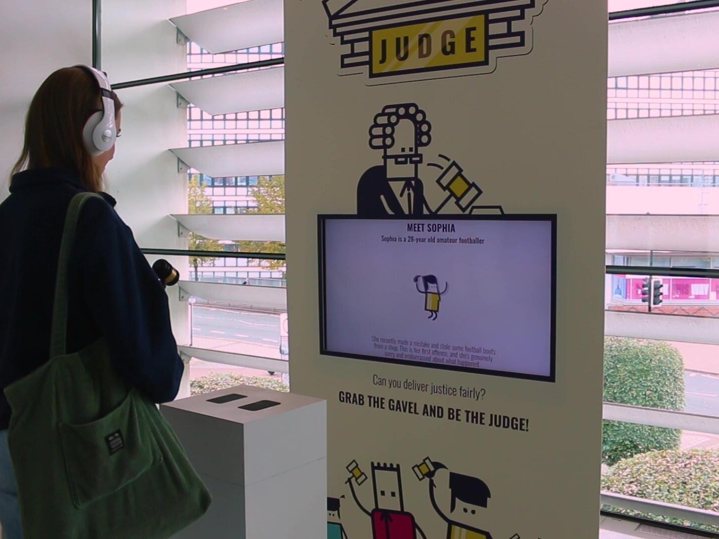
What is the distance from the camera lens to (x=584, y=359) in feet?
8.92

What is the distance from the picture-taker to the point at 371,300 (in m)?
3.21

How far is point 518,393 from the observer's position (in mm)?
2877

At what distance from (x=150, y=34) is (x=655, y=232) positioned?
369 cm

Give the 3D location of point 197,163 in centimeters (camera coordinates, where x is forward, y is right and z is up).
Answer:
(499, -109, 71)

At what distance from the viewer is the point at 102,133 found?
1.91 metres

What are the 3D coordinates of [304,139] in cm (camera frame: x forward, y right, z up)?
(343, -25, 60)

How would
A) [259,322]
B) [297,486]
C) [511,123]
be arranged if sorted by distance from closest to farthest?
[297,486]
[511,123]
[259,322]

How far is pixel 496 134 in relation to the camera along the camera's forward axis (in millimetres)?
2903

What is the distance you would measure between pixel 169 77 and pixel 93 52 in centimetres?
82

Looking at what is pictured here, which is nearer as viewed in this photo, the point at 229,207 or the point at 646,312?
the point at 646,312

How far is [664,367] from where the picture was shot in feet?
10.7

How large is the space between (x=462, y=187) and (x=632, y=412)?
119 centimetres

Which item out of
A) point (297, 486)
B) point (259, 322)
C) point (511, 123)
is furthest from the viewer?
point (259, 322)

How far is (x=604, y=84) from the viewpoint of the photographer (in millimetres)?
2659

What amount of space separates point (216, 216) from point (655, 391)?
2.86 meters

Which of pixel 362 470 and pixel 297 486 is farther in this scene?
pixel 362 470

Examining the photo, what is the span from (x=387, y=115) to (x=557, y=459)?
154 centimetres

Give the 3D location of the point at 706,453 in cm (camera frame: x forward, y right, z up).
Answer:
(316, 145, -77)

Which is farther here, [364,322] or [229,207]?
[229,207]

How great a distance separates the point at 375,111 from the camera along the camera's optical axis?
3.21m

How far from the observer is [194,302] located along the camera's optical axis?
5098mm

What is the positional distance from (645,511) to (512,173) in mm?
1538
